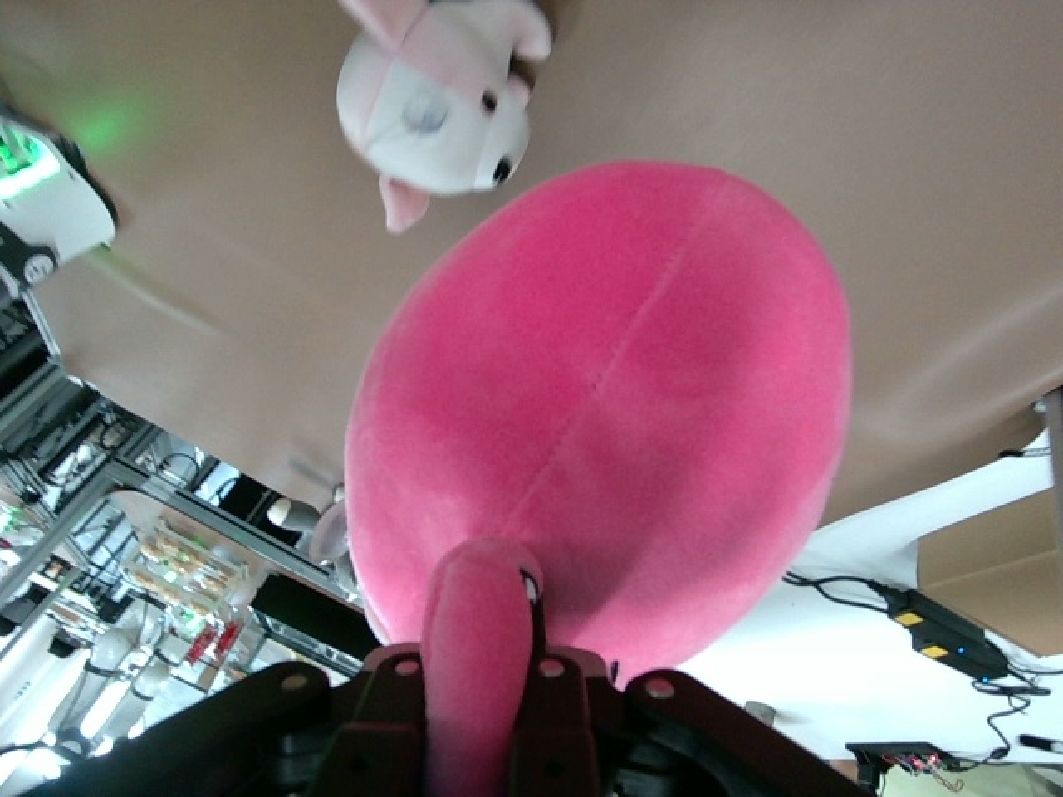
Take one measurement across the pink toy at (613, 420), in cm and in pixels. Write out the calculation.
Real size ~ 15.5 cm
Edge pixels: (366, 593), (831, 270)
Apparent size = sqrt((831 - 366)**2 + (593 - 270)**2) = 566 px
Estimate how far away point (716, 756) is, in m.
0.095
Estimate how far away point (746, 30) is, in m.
0.406
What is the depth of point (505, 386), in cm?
16.1
